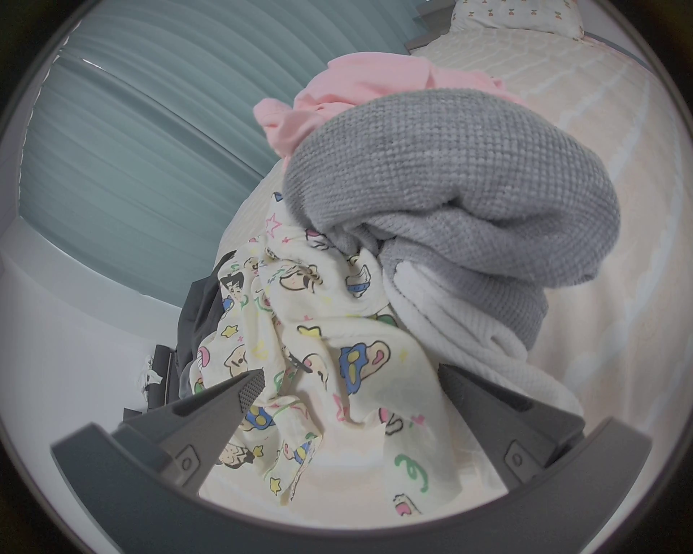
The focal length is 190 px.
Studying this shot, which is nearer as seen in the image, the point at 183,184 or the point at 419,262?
the point at 419,262

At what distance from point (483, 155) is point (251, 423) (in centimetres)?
25.7

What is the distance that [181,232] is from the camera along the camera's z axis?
113.5cm

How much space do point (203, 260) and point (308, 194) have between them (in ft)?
5.891

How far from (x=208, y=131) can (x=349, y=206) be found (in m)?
1.325

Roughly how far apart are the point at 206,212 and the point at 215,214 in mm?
70

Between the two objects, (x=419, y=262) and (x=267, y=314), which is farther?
(x=267, y=314)

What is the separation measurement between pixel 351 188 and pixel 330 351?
94 mm

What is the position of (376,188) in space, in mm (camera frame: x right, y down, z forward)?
(12, -35, 68)

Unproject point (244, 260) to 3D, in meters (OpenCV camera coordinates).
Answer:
(-0.136, -0.022, 0.232)

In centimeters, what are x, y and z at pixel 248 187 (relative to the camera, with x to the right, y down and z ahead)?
(-65.5, -60.1, 108.8)

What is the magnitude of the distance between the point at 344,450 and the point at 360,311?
0.122 m

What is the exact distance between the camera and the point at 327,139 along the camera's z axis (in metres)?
0.071

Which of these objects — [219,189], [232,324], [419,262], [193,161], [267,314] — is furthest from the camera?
[219,189]

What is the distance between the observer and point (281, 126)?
78mm

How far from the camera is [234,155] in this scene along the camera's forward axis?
0.914 m

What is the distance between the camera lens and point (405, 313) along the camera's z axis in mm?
102

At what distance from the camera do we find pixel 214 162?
2.924ft

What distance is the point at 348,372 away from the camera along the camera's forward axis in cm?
10.6

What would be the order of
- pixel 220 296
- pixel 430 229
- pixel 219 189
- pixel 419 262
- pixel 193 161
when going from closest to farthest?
pixel 430 229
pixel 419 262
pixel 220 296
pixel 193 161
pixel 219 189

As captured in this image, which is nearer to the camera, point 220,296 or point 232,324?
point 232,324

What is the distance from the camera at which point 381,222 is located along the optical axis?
0.283 feet

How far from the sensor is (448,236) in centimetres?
6.8
